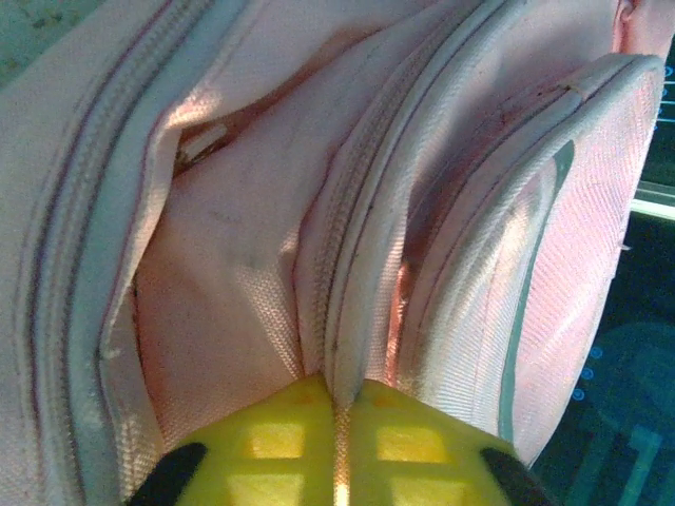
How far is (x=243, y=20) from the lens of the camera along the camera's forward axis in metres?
0.088

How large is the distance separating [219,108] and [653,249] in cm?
79.1

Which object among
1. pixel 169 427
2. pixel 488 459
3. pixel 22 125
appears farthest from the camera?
pixel 169 427

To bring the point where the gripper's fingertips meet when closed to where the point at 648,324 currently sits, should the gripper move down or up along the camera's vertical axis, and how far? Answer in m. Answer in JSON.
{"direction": "down", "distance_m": 0.079}

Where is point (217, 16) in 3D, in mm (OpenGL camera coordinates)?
(-25, 50, -87)

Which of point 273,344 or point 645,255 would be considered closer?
point 273,344

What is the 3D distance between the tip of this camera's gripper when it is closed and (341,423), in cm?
1.6

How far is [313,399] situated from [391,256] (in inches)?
1.26

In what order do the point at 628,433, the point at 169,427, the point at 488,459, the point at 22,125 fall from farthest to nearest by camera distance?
the point at 628,433, the point at 169,427, the point at 22,125, the point at 488,459

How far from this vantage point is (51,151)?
0.259ft

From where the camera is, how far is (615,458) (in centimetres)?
60.8

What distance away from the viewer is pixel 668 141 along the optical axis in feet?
1.850

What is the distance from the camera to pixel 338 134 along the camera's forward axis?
0.091m

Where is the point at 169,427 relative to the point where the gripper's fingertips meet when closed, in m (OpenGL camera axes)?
(-0.044, -0.010, -0.010)

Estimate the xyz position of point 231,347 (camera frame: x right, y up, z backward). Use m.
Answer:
(-0.025, -0.022, -0.095)

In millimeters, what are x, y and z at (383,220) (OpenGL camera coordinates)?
(9, 6, -83)

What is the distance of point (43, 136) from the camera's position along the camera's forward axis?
3.12 inches

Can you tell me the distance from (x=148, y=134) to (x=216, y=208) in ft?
0.069

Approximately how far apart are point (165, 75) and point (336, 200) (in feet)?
0.143

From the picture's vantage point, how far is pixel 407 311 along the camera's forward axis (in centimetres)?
9.7

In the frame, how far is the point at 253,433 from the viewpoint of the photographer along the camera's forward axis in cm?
6.9

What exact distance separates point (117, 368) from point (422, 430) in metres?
0.070

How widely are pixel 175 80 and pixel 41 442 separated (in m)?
0.082

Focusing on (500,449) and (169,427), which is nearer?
(500,449)

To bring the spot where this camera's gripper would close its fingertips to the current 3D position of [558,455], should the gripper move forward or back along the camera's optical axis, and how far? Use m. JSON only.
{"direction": "forward", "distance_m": 0.547}

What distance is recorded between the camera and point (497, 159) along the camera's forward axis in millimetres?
106

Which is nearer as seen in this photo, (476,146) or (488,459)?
(488,459)
